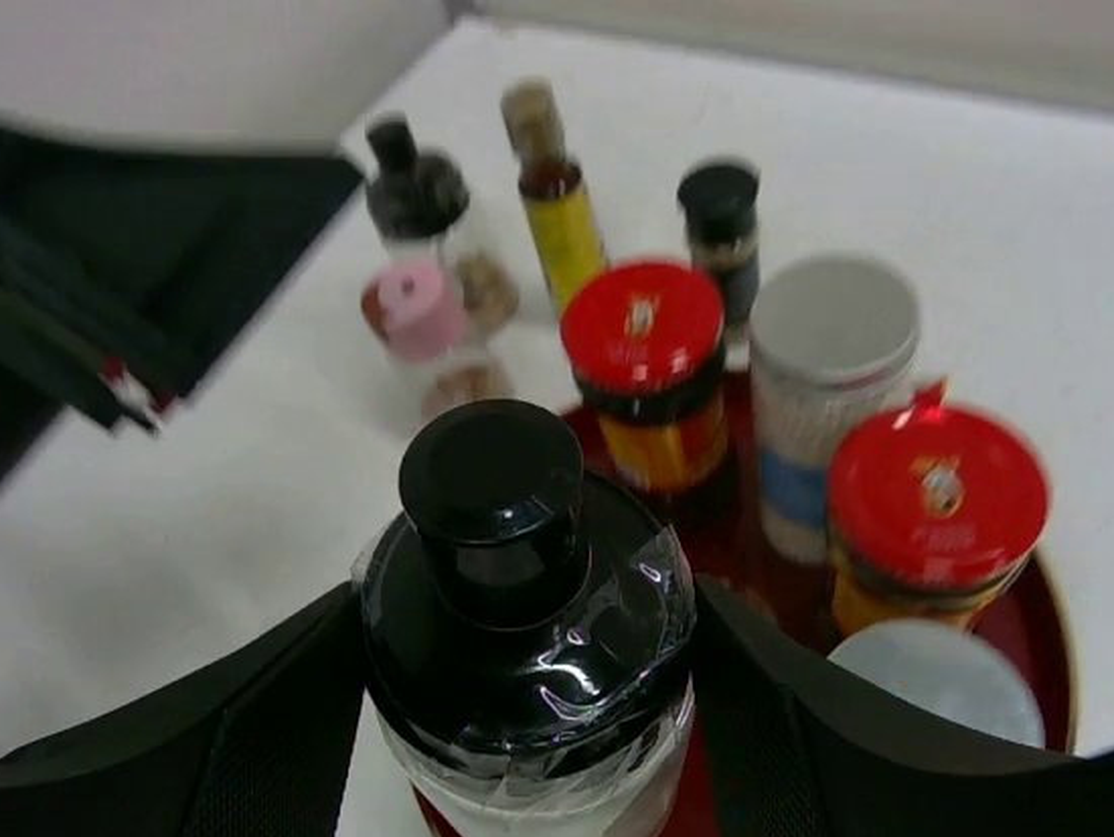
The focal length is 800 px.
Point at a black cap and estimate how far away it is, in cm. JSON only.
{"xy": [491, 475], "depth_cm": 10.1}
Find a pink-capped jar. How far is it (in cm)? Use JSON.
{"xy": [414, 309], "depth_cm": 40.3}
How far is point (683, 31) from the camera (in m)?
0.667
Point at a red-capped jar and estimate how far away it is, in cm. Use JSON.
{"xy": [940, 495], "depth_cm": 25.0}
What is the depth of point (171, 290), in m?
0.201
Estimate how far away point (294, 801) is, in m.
0.104
